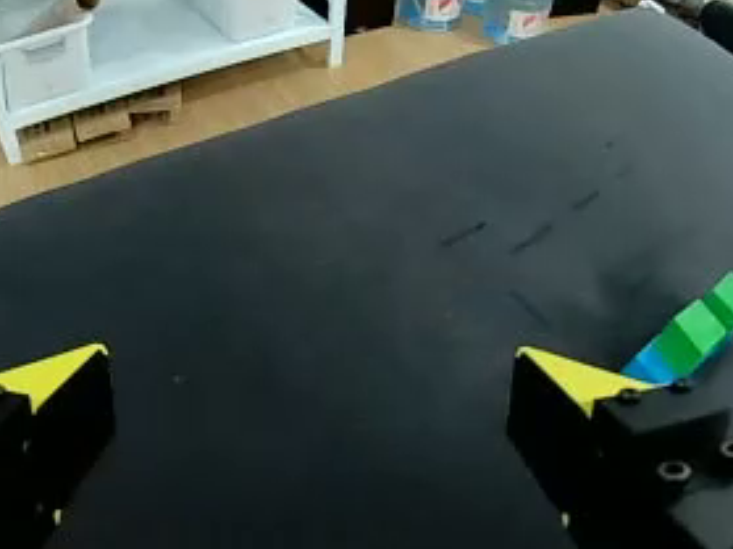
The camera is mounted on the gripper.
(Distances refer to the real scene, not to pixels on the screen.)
what is distance between the spot at (208, 103) and the spot at (151, 82)
Reply in plain English.
Answer: Just about 22.3 centimetres.
Quick one: depth of the spot at (190, 363)? Reply in plain English.
Answer: That's 30.9 centimetres.
Which one is more in the foreground, the spot at (64, 38) or the spot at (151, 82)? Reply in plain English.
Answer: the spot at (64, 38)
What is the true 3D distance from the spot at (571, 30) to the spot at (200, 508)? Reply in plain English.
Answer: Around 67.7 centimetres.
Can you see whether the spot at (571, 30) or the spot at (700, 122) is farther from the camera? Reply in plain English.
Answer: The farther one is the spot at (571, 30).
If you measured from the camera, would the spot at (208, 103) or the spot at (200, 508) be closer? Reply in plain English.
Answer: the spot at (200, 508)
